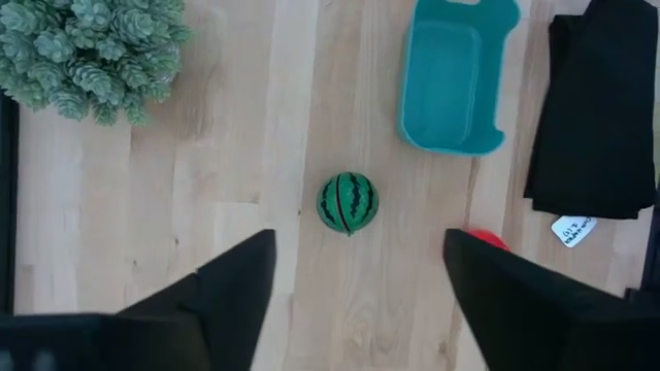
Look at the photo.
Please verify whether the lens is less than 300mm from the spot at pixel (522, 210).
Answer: No
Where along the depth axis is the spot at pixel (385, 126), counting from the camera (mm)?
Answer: 372
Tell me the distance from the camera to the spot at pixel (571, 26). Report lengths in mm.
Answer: 362
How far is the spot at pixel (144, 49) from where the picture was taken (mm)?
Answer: 263
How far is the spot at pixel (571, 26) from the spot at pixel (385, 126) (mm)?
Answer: 231
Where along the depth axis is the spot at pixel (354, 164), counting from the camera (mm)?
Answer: 373
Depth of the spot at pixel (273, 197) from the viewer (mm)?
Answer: 371
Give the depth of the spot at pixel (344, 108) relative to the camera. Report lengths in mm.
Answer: 368
